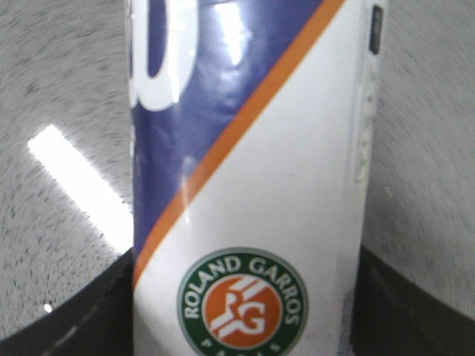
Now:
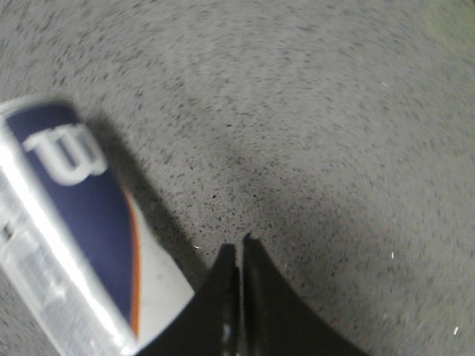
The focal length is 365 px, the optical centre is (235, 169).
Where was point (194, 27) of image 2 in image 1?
out of view
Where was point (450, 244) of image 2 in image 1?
[452, 220]
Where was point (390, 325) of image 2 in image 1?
hidden
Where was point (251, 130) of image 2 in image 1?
hidden
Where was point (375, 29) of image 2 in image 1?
out of view
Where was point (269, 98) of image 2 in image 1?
hidden
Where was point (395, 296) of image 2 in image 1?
hidden
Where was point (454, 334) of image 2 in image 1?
hidden
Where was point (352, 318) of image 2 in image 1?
hidden
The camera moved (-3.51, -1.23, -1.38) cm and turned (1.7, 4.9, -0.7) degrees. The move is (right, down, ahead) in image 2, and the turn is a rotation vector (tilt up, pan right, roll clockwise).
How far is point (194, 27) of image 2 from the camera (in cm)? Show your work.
Same point in image 1: out of view, so can't triangulate
Depth: about 26.7 cm
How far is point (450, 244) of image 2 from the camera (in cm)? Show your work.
Same point in image 1: (452, 220)
Lens distortion: small
Without the rotation = (452, 220) rotated by (-1.7, -4.9, 0.7) degrees = (412, 231)
Shift in x = 412 - 450 = -38 px
Pixels from centre = 412 - 235 = 177 px
Depth = (focal length * move right - pixels from centre * move ahead) / shift = (365 * (-3.51) - 177 * (-1.38)) / (-38) = (-1281.15 - (-244.26)) / (-38) = -1036.89 / (-38) = 27.3 cm
